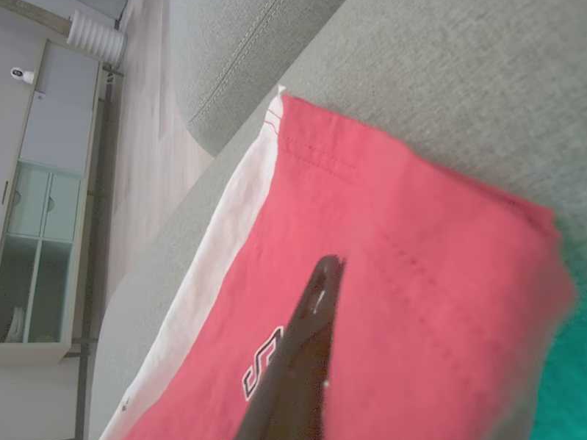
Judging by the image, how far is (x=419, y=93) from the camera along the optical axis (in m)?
0.111

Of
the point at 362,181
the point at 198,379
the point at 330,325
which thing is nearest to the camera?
the point at 330,325

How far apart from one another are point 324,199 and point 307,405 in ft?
0.215

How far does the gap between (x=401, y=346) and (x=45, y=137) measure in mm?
2721

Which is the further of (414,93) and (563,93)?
(414,93)

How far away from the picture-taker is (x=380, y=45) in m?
0.137

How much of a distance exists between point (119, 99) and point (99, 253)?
122.1cm

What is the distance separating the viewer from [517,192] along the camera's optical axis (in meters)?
0.077

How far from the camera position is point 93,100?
2637 millimetres

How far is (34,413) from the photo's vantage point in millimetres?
1857

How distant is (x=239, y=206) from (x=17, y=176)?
7.955 feet

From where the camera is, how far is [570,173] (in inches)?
2.72

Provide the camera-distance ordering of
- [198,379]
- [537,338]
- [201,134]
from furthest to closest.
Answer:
[201,134], [198,379], [537,338]

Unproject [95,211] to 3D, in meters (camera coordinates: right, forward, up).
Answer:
(-1.259, 2.485, 0.047)

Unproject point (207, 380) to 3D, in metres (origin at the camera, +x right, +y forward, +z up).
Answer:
(-0.032, 0.139, -0.061)

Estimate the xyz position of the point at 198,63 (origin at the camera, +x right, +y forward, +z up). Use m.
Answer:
(-0.098, 0.402, 0.164)

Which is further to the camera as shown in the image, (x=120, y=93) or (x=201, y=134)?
(x=120, y=93)

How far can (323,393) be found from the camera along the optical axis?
0.222ft

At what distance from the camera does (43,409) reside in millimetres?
1881

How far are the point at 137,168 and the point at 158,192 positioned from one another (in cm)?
47.1

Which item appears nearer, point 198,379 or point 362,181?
point 362,181

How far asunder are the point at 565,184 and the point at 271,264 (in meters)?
0.094

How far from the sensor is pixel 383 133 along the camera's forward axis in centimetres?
9.8
